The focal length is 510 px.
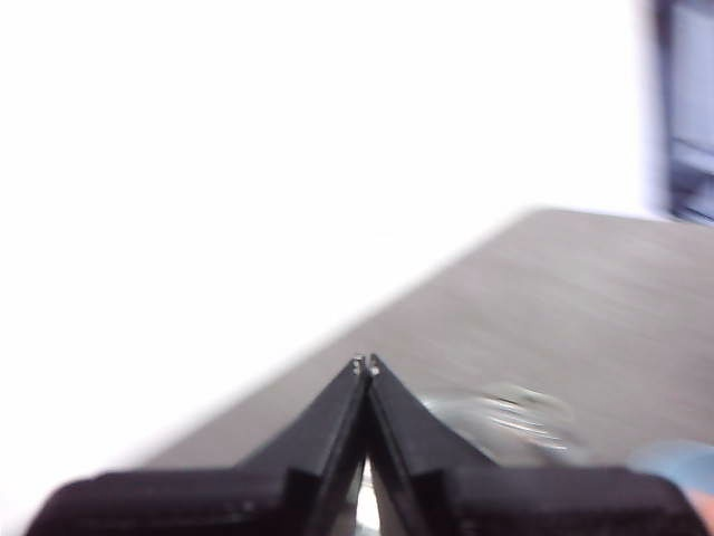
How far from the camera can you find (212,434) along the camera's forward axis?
31.50 inches

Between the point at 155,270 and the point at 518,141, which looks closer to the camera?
the point at 155,270

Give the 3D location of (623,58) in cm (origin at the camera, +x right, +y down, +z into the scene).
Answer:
(66.9, -54.6, 132.2)

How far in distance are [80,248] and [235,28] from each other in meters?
0.374

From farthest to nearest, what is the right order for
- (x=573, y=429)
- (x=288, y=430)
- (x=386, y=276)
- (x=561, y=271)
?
1. (x=386, y=276)
2. (x=561, y=271)
3. (x=573, y=429)
4. (x=288, y=430)

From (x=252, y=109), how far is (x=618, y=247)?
0.698 m

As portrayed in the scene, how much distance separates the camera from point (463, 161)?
1.063 meters

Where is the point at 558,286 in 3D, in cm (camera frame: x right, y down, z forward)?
(33.7, 3.1, 88.8)

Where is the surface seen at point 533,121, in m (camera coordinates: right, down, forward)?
(0.387, -0.340, 1.169)

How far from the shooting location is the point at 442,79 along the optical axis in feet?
3.192

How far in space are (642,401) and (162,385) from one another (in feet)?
2.212

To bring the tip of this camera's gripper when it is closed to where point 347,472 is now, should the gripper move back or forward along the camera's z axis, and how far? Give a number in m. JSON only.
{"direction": "back", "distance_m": 0.023}

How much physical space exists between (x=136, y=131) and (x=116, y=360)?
12.90 inches

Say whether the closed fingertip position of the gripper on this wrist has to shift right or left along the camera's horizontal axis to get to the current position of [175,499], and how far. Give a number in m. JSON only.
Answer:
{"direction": "left", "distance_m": 0.021}

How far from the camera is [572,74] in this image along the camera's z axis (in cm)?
121.0

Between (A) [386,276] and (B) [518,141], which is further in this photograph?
(B) [518,141]

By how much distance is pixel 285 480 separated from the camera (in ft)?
0.183

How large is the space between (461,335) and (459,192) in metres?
0.366

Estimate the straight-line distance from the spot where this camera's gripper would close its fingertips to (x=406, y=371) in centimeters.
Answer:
68.6

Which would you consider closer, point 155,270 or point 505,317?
point 155,270

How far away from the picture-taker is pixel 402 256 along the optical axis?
3.363 feet

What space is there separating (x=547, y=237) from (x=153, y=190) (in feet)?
2.523

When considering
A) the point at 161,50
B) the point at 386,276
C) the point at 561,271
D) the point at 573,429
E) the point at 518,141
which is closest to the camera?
the point at 573,429

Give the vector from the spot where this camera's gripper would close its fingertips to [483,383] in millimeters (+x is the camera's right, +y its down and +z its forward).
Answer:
(167, 133, 597)

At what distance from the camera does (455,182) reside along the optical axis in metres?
1.064

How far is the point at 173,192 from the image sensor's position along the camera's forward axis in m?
0.729

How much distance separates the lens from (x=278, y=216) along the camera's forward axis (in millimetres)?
836
